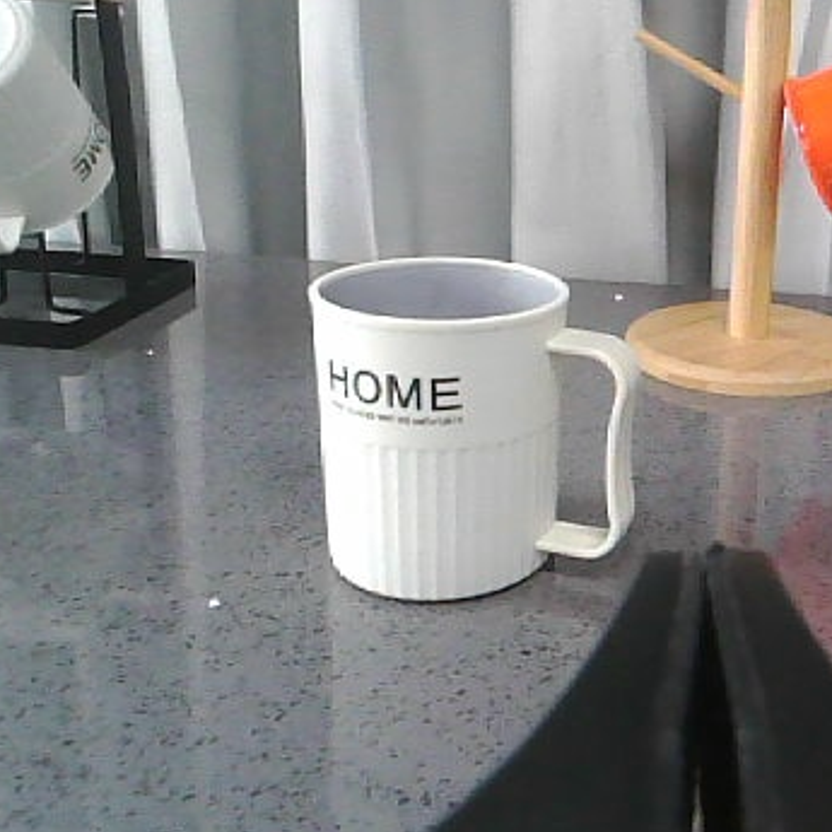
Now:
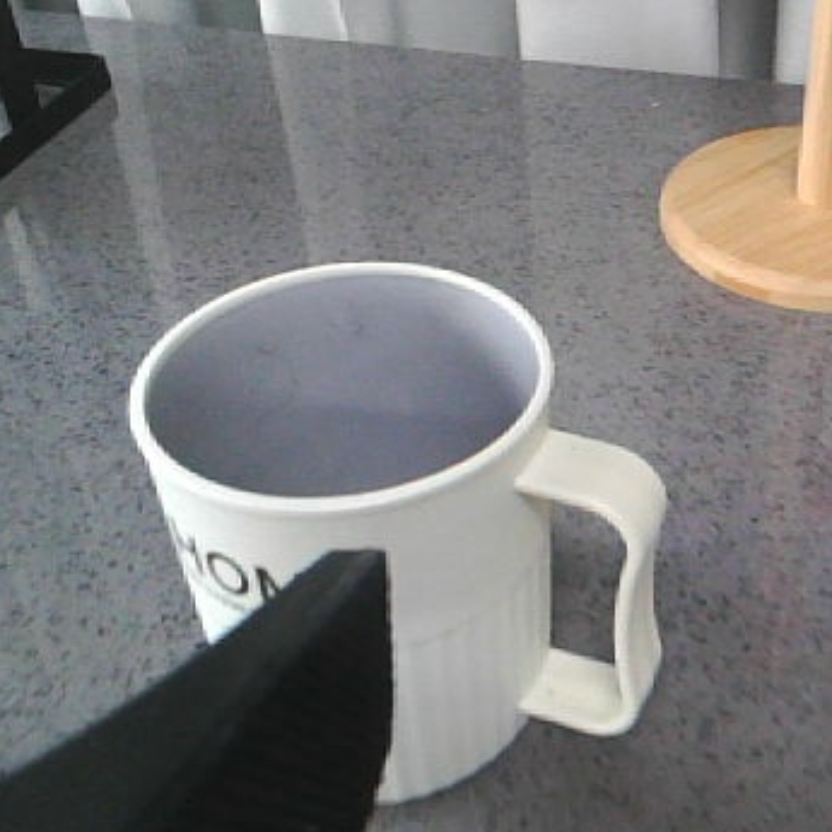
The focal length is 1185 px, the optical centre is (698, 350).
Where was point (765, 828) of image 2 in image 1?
hidden
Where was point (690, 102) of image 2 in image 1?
[647, 298]
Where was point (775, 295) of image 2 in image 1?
[712, 384]
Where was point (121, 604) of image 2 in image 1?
[239, 519]
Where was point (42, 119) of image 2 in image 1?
[148, 293]
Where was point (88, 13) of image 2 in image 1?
[167, 246]
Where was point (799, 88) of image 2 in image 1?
[730, 289]
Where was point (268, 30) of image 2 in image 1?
[312, 255]
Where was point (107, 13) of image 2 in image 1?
[184, 246]
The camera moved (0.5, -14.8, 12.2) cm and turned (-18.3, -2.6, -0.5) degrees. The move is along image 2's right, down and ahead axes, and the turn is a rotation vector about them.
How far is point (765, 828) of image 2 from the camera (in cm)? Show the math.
Same point in image 1: hidden, so can't triangulate
Depth ≈ 27.2 cm
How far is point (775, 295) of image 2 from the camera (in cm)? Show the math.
Same point in image 1: (712, 384)
Lens distortion: small
Without the rotation = (712, 384) rotated by (18.3, 2.6, 0.5) degrees = (770, -4)
Parallax in y = -4 - 295 = -299 px
Pixels from centre = -4 - 350 = -354 px
Depth = (focal length · move down - pixels from centre · move ahead) / parallax = (1185 · (-14.8) - (-354) · 12.2) / (-299) = (-17538 - (-4318.8)) / (-299) = -13219.2 / (-299) = 44.2 cm
